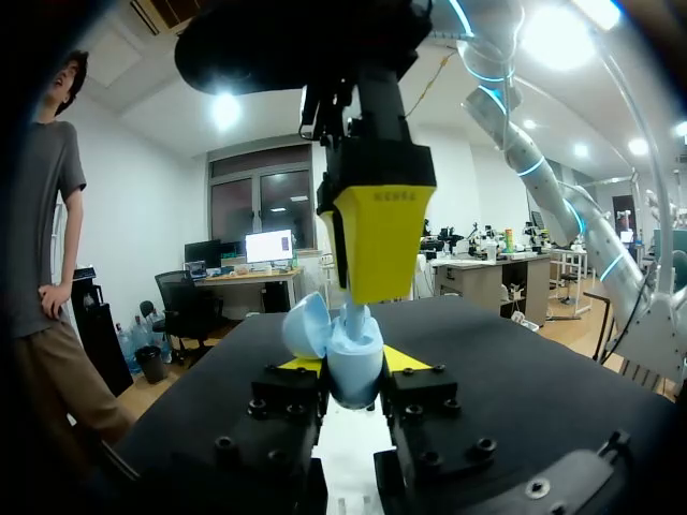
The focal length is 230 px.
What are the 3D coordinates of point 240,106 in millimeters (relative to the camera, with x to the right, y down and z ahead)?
(-1193, -1650, 1749)

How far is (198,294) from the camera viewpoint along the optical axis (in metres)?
1.551

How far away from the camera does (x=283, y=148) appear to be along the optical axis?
277.7 centimetres

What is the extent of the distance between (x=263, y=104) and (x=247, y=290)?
2.200m

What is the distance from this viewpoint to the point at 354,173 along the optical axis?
53mm

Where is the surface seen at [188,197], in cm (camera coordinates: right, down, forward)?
(-237.5, -92.8, 251.4)

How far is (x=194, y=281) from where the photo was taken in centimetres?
177.2

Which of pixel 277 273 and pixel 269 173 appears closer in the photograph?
pixel 277 273

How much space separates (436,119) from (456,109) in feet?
1.131

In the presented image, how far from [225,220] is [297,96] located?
1.962 metres

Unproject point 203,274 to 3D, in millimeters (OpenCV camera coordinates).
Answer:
(-1533, 119, 1939)

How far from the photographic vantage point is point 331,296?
238.8 centimetres

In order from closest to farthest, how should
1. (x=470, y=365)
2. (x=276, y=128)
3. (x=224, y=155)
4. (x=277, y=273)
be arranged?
(x=470, y=365) < (x=277, y=273) < (x=276, y=128) < (x=224, y=155)

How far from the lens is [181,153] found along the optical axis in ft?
7.302

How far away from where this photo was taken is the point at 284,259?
221.9 centimetres

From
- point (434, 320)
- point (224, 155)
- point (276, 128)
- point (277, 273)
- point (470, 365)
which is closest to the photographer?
point (470, 365)

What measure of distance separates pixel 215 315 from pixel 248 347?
1612 millimetres

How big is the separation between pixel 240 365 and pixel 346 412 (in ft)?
0.770

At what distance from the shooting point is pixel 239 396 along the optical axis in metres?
0.251

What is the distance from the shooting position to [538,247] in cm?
141.1

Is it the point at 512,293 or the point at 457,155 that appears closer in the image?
the point at 512,293

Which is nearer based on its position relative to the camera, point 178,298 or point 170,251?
point 178,298

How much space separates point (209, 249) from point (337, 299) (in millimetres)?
1633
